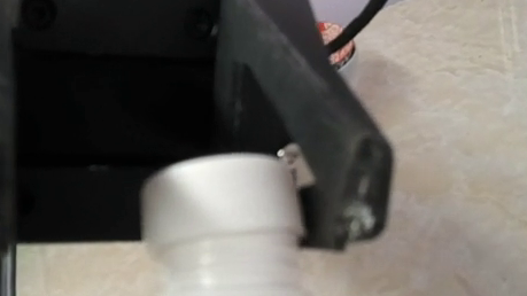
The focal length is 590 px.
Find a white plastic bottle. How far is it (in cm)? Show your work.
Position in the image: (223, 228)
Endpoints: (151, 250), (298, 248)
Size in the image = √((298 - 151)² + (250 - 248)²) = 147 px
Real size ≈ 2.1 cm
Distance from the camera = focal length × real size / size in the image = 590 × 2.1 / 147 = 8.4 cm
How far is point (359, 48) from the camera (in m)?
0.665
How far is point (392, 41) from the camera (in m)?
0.652
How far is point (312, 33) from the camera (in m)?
0.121
